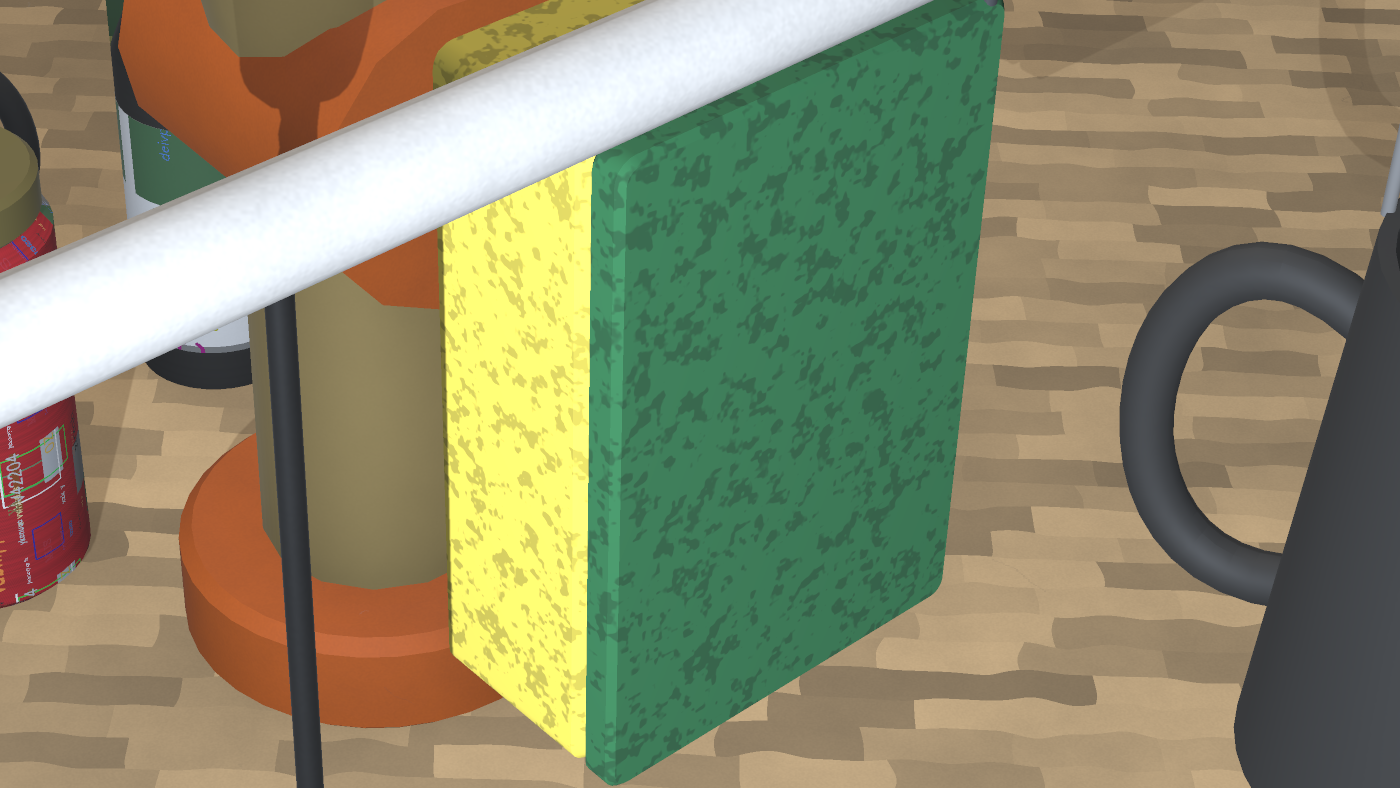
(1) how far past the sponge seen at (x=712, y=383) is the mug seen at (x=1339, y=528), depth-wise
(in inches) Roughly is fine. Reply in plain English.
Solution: Subtracting the depth of the sponge seen at (x=712, y=383) from that of the mug seen at (x=1339, y=528) gives 5 in.
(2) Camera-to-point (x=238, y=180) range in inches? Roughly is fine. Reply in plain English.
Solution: The picture puts point (x=238, y=180) at a depth of 11 in.
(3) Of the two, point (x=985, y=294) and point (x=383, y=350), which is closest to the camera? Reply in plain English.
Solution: Measured from the camera, the closer of point (x=985, y=294) and point (x=383, y=350) is point (x=383, y=350).
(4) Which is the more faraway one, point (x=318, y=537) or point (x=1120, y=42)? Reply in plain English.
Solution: Of point (x=318, y=537) and point (x=1120, y=42), the more distant from the viewpoint is point (x=1120, y=42).
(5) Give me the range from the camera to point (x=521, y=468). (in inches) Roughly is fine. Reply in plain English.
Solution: The camera is separated from point (x=521, y=468) by 14 in.
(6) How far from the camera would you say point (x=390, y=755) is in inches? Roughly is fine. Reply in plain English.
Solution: From the viewpoint of this photo, point (x=390, y=755) is 32 in away.
